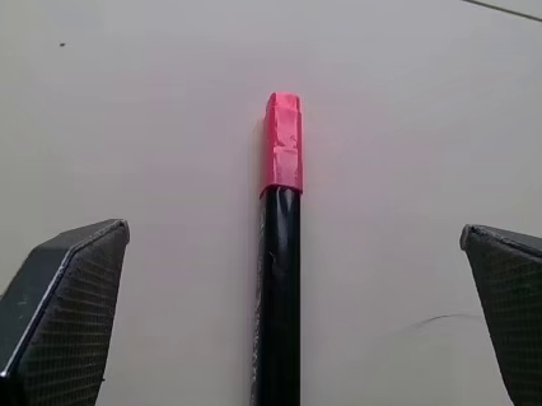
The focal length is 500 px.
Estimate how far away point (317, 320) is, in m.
0.12
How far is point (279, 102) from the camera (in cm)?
14.4
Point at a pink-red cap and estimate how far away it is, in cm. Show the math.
Position in the image: (280, 145)
Endpoints: (262, 143), (300, 143)
Apparent size = 300 - 262 = 38 px
Real size ≈ 1.1 cm
Distance = focal length · real size / apparent size = 500 · 1.1 / 38 = 14.5 cm
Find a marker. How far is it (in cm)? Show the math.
Position in the image: (277, 329)
Endpoints: (256, 305), (299, 305)
Apparent size = 299 - 256 = 43 px
Real size ≈ 1.0 cm
Distance = focal length · real size / apparent size = 500 · 1.0 / 43 = 11.6 cm
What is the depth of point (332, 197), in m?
0.14
